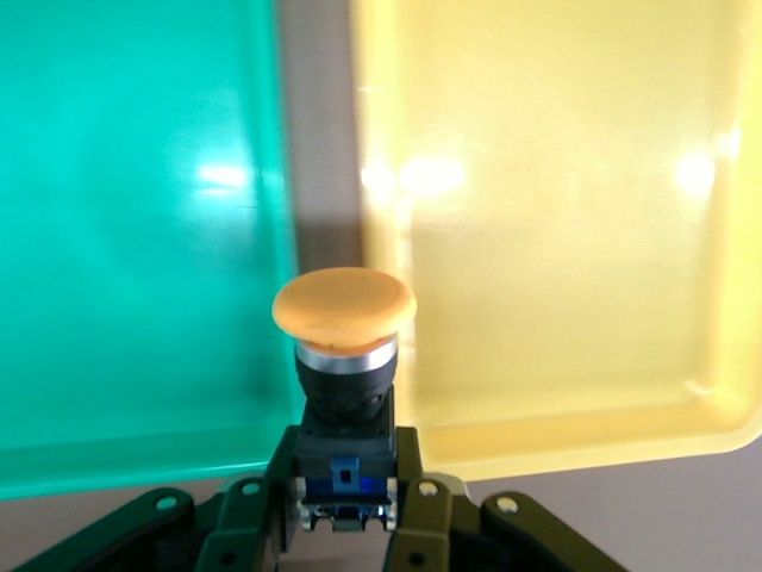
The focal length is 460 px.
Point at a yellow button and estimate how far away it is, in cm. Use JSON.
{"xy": [337, 309], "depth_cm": 12.7}
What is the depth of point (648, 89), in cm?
28.4
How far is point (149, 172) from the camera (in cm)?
26.3
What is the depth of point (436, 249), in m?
0.29
